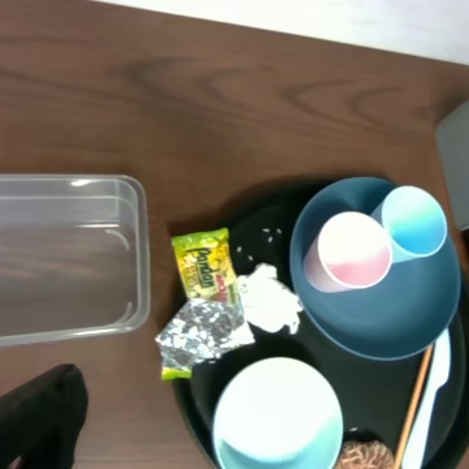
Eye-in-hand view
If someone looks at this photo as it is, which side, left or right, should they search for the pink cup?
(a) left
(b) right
(b)
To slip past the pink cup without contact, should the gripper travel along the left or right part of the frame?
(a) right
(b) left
(b)
